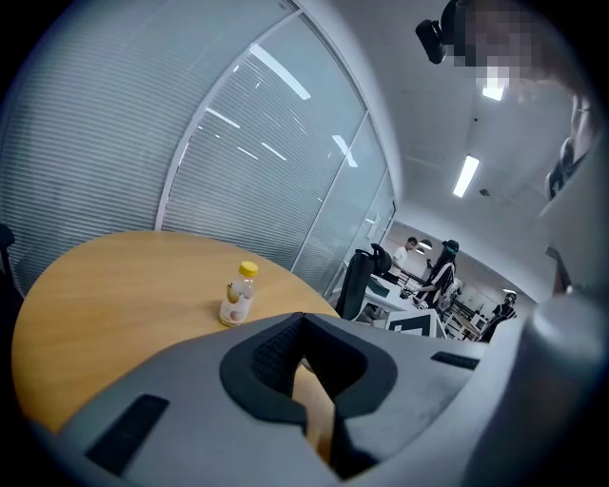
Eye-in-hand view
- farther one between pixel <205, 185> and pixel <379, 118>: pixel <379, 118>
- pixel <289, 268> vs pixel <193, 135> farther: pixel <289, 268>
- camera depth of pixel <295, 223>: 121.7 centimeters
- pixel <184, 292> depth (from camera): 33.5 centimeters
- pixel <258, 167> z-depth: 79.3 centimeters
- pixel <193, 135>–pixel <295, 223> distance: 92.4 centimeters
- pixel <184, 292>–pixel <379, 118> distance: 230.7 centimeters
